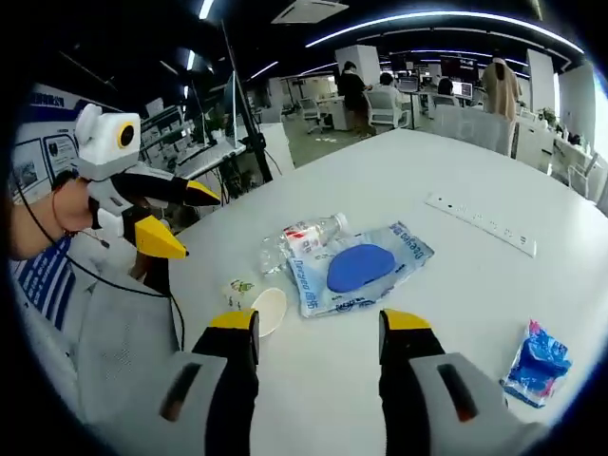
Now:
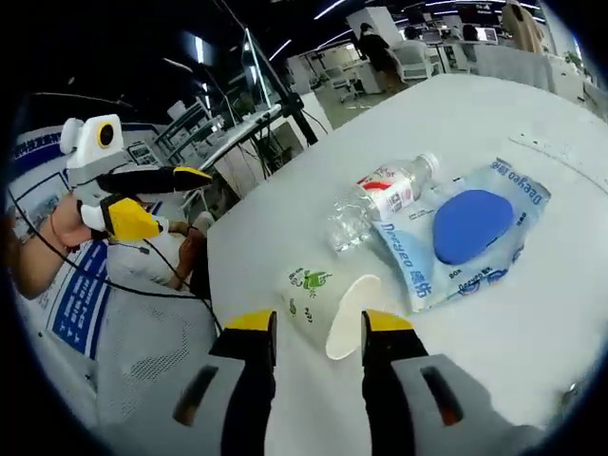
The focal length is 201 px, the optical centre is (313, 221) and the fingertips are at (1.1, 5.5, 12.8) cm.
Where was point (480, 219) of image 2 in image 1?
[364, 265]
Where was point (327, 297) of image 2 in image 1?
[249, 298]
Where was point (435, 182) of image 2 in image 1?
[344, 234]
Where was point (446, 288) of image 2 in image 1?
[327, 305]
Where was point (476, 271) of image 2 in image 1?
[351, 298]
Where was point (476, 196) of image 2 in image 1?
[368, 249]
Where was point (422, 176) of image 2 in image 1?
[332, 230]
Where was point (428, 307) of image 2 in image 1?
[314, 315]
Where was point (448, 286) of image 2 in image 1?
[329, 304]
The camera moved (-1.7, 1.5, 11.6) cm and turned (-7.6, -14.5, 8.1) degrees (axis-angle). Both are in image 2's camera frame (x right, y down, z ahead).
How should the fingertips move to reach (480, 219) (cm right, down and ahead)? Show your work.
In image 1: (364, 265)
Lens distortion: too large to triangulate
Depth by eye ≈ 15.4 cm
Right of the camera ≈ 17.1 cm
Down from the camera ≈ -0.2 cm
From the fingertips = (right, down, depth) − fingertips = (17.1, -0.2, 15.4) − (1.1, 5.5, 12.8) = (16.0, -5.7, 2.6) cm
Is that point where the fingertips would close? no
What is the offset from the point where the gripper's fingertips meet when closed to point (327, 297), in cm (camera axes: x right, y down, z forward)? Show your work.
In image 1: (249, 298)
Lens distortion: too large to triangulate
Depth by eye ≈ 13.4 cm
Right of the camera ≈ 1.0 cm
Down from the camera ≈ 5.4 cm
From the fingertips = (right, down, depth) − fingertips = (1.0, 5.4, 13.4) − (1.1, 5.5, 12.8) = (-0.1, -0.1, 0.6) cm
Is that point where the fingertips would close? maybe
